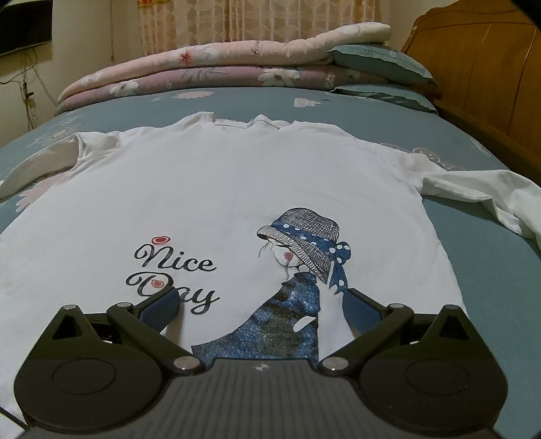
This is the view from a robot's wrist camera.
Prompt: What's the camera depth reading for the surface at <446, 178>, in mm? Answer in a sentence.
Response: It's roughly 238 mm from the lens.

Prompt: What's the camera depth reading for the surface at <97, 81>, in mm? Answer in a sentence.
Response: It's roughly 951 mm from the lens.

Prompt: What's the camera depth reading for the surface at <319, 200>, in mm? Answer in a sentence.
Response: It's roughly 221 mm from the lens.

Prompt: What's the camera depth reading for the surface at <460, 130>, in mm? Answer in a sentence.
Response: It's roughly 562 mm from the lens.

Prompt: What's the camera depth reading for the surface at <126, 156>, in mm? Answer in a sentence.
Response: It's roughly 316 mm from the lens.

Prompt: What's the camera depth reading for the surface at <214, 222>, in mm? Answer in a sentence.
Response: It's roughly 200 mm from the lens.

